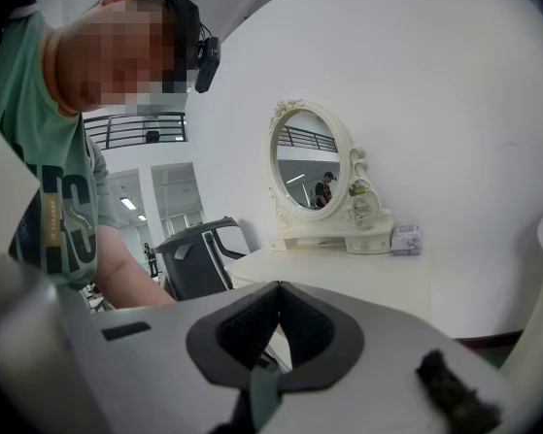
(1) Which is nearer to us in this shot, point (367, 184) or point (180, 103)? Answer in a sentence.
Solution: That's point (367, 184).
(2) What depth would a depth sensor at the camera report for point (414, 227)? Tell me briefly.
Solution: About 0.383 metres.
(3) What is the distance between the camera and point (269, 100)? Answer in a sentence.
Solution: Its depth is about 0.814 metres.
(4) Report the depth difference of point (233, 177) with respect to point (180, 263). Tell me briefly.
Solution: About 0.495 metres further away.
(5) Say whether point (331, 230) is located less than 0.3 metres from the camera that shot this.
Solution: No.
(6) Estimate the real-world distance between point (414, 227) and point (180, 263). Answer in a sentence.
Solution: I'd say 1.261 metres.
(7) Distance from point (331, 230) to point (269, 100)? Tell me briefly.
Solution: Best guess: 0.901 metres.
